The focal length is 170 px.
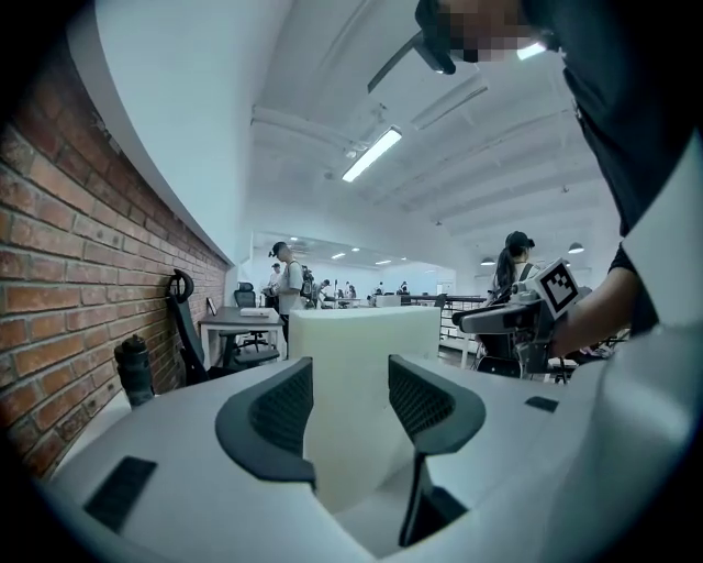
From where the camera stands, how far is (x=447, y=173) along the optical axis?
2.594 metres

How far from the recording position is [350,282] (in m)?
5.151

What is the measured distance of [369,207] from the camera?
146.57 inches

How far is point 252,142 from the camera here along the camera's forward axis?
161.0 centimetres

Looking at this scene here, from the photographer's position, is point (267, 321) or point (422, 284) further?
point (422, 284)

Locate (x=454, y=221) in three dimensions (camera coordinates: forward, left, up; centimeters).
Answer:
(411.4, -293.2, 159.9)

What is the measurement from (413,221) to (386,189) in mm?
1361

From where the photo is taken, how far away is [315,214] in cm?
319.5

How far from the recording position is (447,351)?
2812 mm

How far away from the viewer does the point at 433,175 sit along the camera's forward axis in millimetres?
2702

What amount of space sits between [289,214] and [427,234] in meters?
3.669

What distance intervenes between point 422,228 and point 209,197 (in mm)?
4665

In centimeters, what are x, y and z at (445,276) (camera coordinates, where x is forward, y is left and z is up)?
(466.8, -290.5, 5.3)

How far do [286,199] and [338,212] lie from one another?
111.0 centimetres

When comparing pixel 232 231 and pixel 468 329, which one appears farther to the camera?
pixel 232 231

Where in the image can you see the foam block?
[354, 368]

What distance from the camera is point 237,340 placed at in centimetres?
253.8

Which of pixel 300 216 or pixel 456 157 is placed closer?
pixel 456 157
